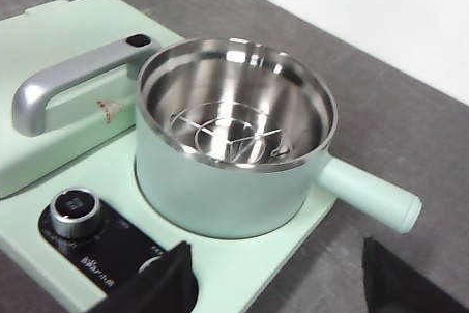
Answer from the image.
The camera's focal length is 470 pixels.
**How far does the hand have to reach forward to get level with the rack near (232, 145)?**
0.271 metres from the fingertips.

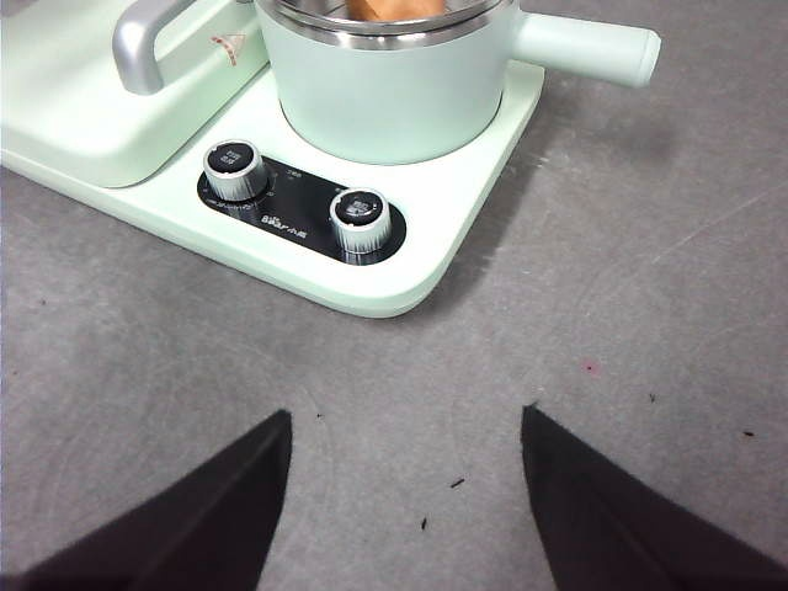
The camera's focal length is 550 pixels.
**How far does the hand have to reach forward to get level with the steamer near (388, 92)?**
0.220 metres from the fingertips.

